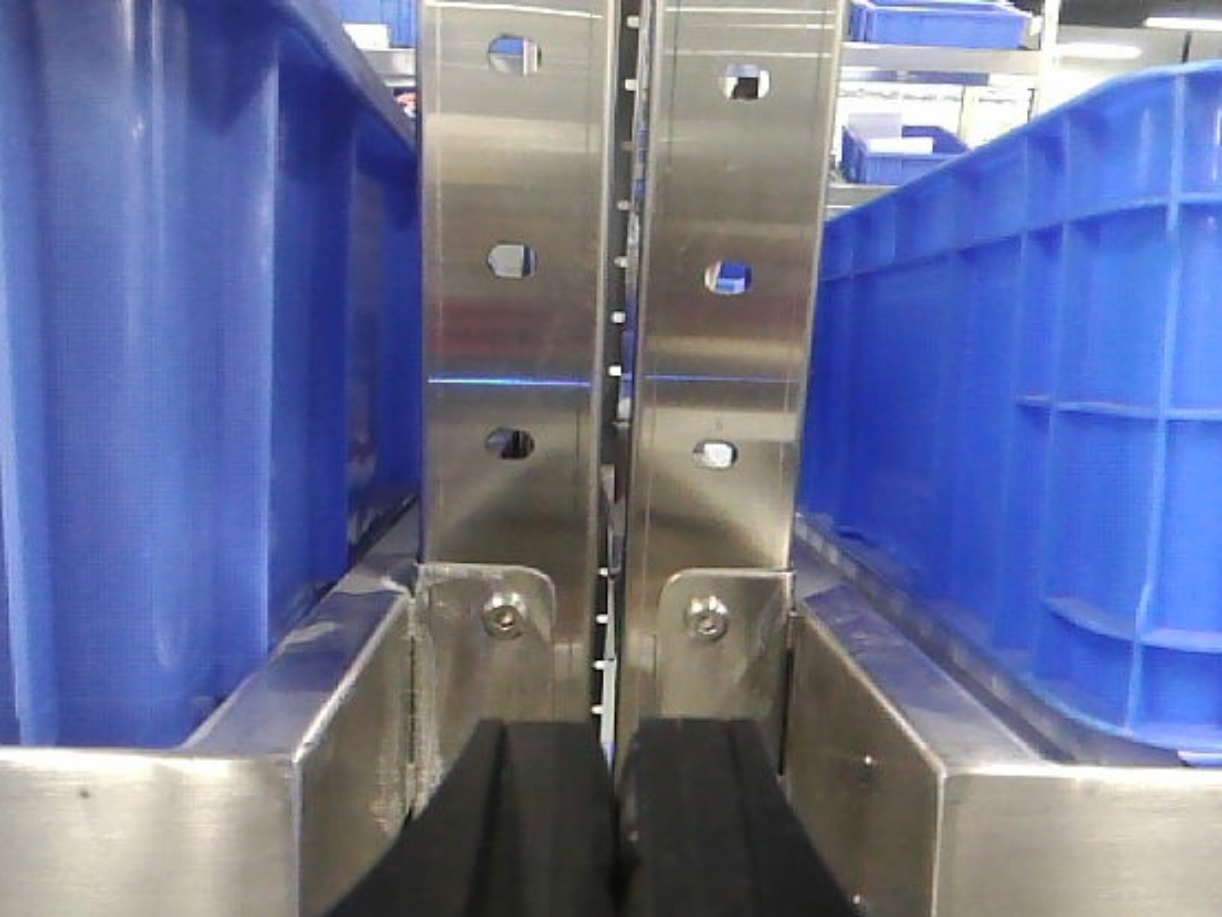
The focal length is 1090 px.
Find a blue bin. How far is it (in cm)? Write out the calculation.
Position in the image: (1070, 409)
Opposite edges: (1065, 109), (1065, 710)
Apparent span = 710 − 109 = 601 px
Physical span ≈ 14.9 cm
Depth = focal length × physical span / apparent span = 1090 × 14.9 / 601 = 27.0 cm
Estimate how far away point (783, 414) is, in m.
0.320
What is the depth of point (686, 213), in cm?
29.3
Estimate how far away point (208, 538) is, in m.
0.256
